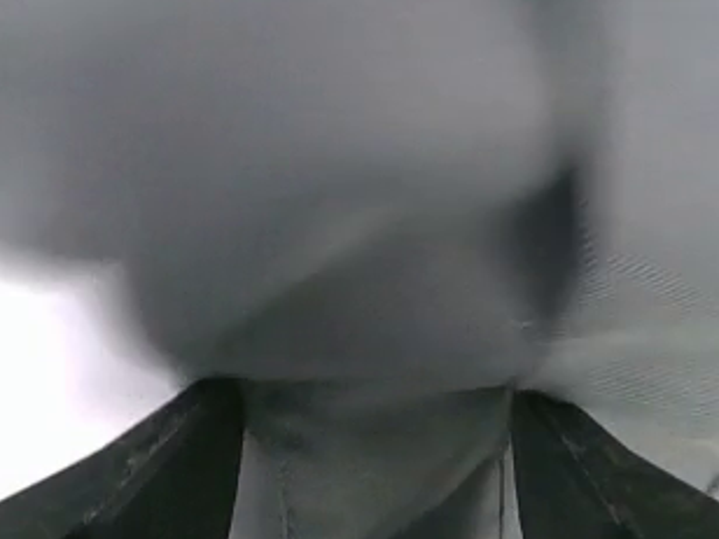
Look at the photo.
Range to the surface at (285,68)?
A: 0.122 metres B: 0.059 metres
A: 0.122 metres
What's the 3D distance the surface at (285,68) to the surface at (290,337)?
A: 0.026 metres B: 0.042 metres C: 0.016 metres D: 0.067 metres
B: 0.042 metres
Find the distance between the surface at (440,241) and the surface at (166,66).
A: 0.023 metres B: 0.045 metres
B: 0.045 metres
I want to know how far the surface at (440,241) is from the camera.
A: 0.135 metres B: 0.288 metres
A: 0.135 metres
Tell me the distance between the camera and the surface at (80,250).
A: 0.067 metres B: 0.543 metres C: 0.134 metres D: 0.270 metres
C: 0.134 metres
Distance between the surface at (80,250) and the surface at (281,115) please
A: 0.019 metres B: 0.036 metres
B: 0.036 metres
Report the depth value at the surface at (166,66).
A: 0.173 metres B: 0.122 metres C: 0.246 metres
B: 0.122 metres
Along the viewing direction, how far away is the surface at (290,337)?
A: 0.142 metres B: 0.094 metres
A: 0.142 metres
